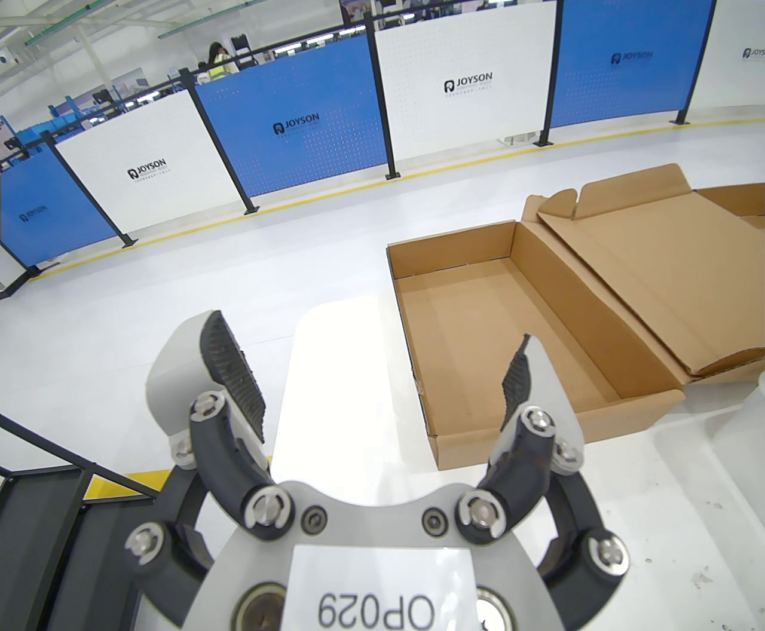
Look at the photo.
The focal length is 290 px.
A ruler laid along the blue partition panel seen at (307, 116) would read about 144.1 cm.
